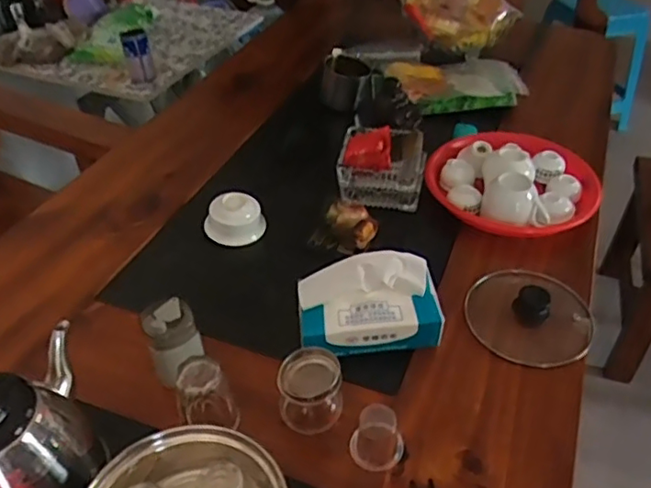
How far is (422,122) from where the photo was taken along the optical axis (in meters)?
1.006

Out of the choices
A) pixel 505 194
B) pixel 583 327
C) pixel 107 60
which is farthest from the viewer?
pixel 107 60

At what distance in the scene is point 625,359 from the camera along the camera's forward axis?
4.681 ft

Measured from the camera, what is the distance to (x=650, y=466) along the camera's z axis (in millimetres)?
1381

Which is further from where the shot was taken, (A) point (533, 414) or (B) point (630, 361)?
(B) point (630, 361)

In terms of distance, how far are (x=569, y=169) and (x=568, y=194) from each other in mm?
46

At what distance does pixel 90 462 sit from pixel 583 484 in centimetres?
123.8

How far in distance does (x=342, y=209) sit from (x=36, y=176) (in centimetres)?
134.3

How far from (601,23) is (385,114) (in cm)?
121.0

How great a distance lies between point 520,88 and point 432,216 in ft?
1.312

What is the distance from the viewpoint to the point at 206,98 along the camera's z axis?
3.673ft

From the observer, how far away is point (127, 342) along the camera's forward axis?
69.1 centimetres

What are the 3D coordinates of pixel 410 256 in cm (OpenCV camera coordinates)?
(9.6, 1.4, 67.0)

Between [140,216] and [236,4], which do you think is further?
[236,4]

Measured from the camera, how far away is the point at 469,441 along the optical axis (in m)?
0.603

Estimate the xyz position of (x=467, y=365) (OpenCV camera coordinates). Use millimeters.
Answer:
(159, 135, 658)

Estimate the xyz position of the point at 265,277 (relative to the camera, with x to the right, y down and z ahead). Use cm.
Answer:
(-7.6, 4.3, 77.9)

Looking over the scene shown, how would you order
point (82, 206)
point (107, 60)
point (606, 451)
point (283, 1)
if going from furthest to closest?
point (283, 1) → point (107, 60) → point (606, 451) → point (82, 206)

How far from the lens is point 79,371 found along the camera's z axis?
2.225ft

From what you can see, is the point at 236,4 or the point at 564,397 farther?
the point at 236,4

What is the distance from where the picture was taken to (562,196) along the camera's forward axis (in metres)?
0.870

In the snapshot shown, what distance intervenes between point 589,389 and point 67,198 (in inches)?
47.87

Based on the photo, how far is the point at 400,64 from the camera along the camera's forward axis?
3.821 ft
